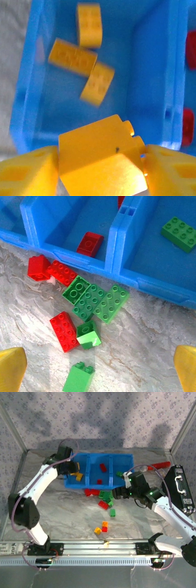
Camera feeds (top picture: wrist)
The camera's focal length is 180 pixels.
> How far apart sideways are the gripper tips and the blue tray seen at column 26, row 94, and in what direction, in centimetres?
Left by 6.5 cm.
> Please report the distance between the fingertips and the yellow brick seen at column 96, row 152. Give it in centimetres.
Approximately 1.2 cm.
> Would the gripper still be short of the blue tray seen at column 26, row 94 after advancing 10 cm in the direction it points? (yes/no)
No.
